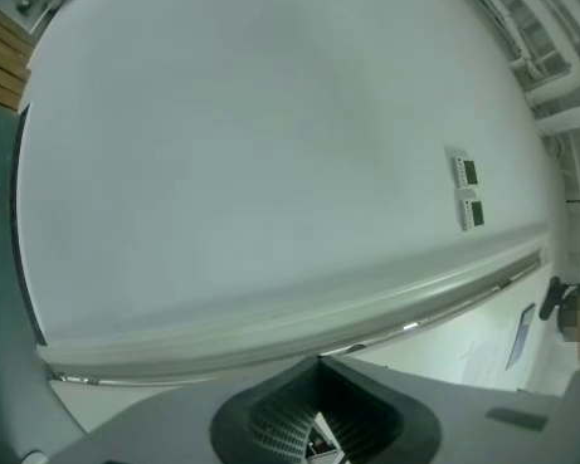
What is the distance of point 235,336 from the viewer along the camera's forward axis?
336 mm

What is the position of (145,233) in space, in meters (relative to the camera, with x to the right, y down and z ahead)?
(-0.303, -0.007, 0.358)

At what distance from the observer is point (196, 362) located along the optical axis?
0.332 meters

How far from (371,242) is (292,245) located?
163mm

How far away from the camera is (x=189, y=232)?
360mm

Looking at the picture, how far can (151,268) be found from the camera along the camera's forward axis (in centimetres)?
35.6

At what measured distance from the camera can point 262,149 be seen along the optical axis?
1.213 feet

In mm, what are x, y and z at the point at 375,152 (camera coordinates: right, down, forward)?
(177, -176, 375)

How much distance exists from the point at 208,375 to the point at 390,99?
74.5 centimetres

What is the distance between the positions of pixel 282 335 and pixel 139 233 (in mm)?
368

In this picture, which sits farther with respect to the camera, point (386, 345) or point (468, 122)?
point (468, 122)

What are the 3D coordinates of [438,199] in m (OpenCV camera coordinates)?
(0.348, -0.091, 0.375)

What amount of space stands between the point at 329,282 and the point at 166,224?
0.347 metres

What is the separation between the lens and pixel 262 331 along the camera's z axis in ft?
1.110

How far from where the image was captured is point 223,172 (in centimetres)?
36.6

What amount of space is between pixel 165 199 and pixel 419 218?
542 millimetres

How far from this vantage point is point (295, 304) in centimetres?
34.8

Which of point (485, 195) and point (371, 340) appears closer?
point (371, 340)

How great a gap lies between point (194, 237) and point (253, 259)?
0.412 feet

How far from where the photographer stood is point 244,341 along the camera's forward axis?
1.106ft
